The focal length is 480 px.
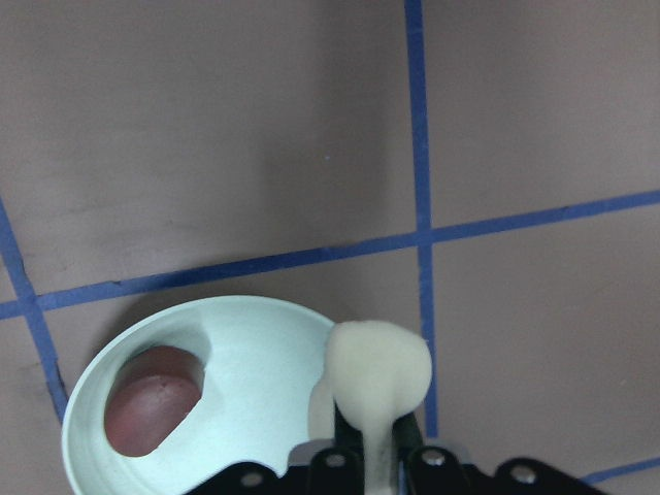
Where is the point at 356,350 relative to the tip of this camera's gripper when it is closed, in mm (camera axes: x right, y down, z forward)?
(-4, -22, 9)

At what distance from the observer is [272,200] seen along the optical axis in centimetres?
28.2

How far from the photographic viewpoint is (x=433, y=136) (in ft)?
0.943

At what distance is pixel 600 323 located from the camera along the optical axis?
0.355 m

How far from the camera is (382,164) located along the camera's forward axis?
287mm

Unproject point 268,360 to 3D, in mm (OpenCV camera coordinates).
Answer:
(-43, 74, 311)

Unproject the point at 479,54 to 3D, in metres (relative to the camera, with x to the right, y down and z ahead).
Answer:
(0.084, -0.112, 0.277)

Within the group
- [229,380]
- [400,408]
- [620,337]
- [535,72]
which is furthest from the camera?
[620,337]

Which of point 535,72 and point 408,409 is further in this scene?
point 535,72

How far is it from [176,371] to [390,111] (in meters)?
0.194

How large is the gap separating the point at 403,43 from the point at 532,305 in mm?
200

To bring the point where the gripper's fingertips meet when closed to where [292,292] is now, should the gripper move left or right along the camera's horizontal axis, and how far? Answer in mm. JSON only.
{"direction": "left", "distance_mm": 39}

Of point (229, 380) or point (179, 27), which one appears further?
point (229, 380)

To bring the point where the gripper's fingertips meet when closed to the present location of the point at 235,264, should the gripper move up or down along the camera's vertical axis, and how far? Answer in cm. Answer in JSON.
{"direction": "up", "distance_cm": 4.8}

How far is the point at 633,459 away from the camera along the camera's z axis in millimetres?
408

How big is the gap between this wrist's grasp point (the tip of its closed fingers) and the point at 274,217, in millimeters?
154

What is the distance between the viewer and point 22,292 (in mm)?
273

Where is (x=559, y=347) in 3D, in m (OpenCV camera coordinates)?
(0.167, 0.075, 0.355)

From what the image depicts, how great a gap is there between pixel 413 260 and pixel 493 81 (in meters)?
0.119

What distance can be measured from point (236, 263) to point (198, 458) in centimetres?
14.2

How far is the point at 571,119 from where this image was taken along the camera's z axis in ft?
0.984

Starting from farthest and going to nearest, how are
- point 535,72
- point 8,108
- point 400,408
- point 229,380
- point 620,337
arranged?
1. point 620,337
2. point 229,380
3. point 535,72
4. point 8,108
5. point 400,408

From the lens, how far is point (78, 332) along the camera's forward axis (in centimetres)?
28.6

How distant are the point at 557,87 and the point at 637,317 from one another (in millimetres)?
190

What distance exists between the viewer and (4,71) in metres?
0.237

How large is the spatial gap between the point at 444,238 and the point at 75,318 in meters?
0.232

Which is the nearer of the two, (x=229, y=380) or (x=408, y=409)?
(x=408, y=409)
